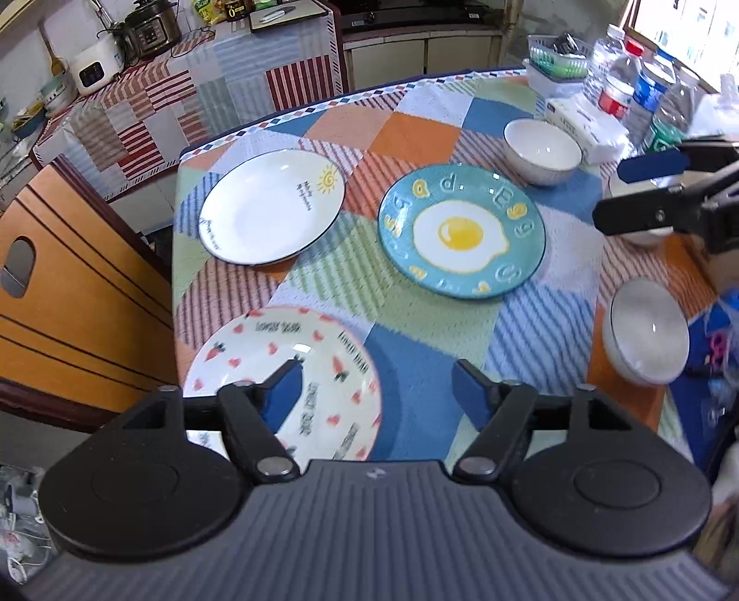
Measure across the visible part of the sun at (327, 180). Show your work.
Physical span ≈ 4.0 cm
Edge pixels: (322, 193), (334, 166)
Span in pixels = √((334 − 322)² + (193 − 166)²) = 30 px
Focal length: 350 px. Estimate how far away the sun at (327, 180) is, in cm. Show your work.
Distance = focal length × physical span / span in pixels = 350 × 4.0 / 30 = 46.7 cm
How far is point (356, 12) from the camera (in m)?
1.049
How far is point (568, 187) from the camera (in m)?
0.443
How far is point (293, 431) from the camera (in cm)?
30.4
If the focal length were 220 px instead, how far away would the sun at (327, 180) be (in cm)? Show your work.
Distance = focal length × physical span / span in pixels = 220 × 4.0 / 30 = 29.3 cm
